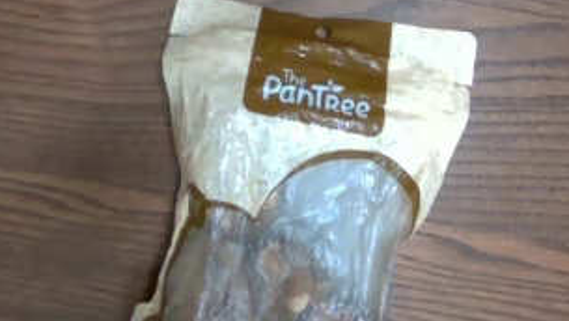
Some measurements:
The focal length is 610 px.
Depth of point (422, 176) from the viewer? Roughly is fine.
Roughly 31 centimeters from the viewpoint.
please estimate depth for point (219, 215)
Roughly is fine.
29 centimeters or so.
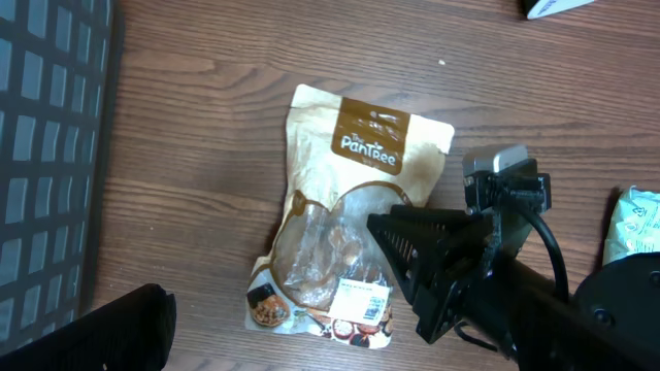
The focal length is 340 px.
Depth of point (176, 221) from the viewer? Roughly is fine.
Roughly 32 centimeters from the viewpoint.
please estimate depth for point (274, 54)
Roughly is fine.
32 centimeters or so.
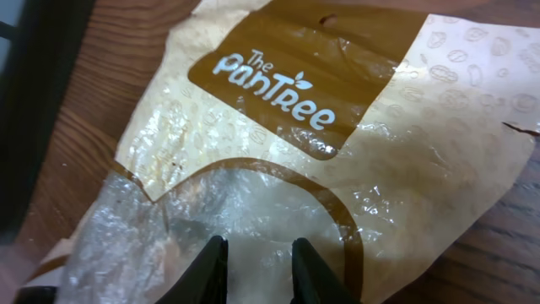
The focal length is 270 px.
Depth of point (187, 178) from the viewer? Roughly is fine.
Roughly 12 centimeters from the viewpoint.
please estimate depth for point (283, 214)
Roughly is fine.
10 centimeters or so.
